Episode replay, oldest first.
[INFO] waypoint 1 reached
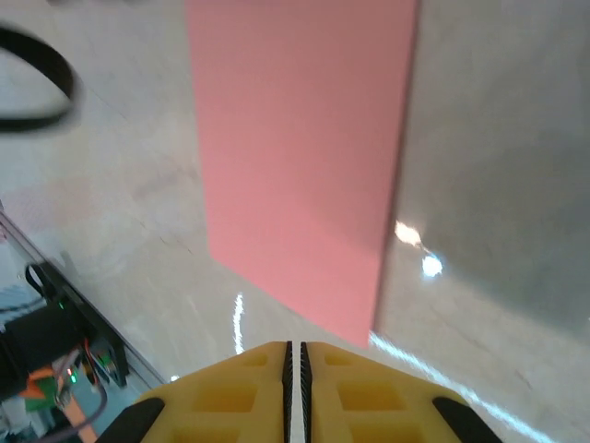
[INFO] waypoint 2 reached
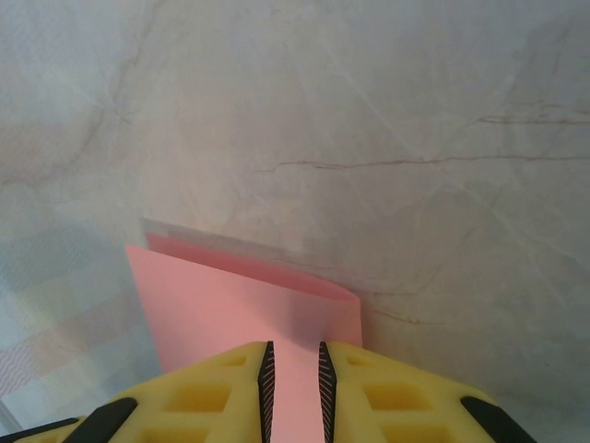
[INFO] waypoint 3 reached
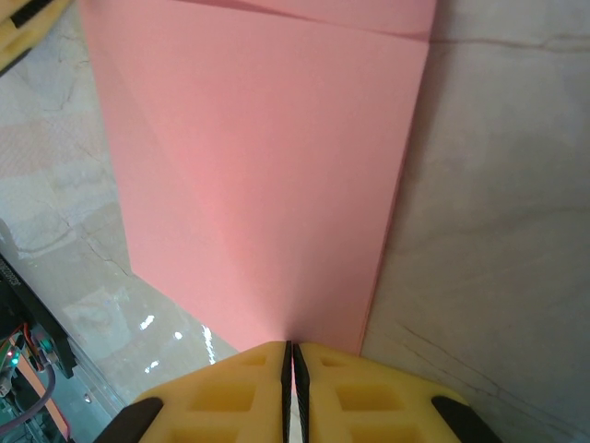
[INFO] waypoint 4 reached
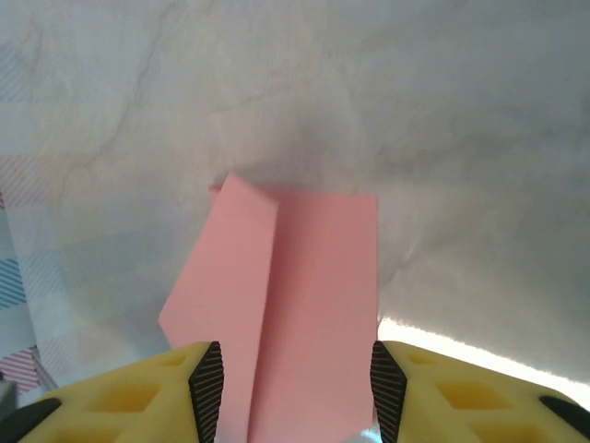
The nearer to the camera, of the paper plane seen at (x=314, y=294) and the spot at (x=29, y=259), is the paper plane seen at (x=314, y=294).
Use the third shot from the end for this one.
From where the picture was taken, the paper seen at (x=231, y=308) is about 12.2 cm away.
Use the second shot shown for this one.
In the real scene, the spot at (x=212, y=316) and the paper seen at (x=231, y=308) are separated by 1.3 cm, point to point.
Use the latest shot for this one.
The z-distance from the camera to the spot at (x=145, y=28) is 20.2 cm.
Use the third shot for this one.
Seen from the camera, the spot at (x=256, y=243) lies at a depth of 8.6 cm.
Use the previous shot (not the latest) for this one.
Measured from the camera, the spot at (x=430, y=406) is 6.0 cm away.
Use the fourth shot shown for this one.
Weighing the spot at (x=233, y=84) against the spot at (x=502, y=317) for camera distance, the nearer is the spot at (x=502, y=317).
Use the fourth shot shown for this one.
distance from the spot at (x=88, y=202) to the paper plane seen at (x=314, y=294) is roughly 25.0 cm
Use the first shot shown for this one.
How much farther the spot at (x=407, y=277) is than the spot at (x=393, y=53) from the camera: 2.0 cm.
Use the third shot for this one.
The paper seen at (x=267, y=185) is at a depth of 7.6 cm.
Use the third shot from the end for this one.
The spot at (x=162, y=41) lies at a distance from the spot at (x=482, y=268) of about 10.3 cm.
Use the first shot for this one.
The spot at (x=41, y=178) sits 34.7 cm from the camera.
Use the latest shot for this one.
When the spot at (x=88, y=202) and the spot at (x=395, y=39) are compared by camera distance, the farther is the spot at (x=88, y=202).
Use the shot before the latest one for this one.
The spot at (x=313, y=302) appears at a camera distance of 8.1 cm.
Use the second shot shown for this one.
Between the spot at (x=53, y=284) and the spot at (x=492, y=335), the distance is 24.7 cm.
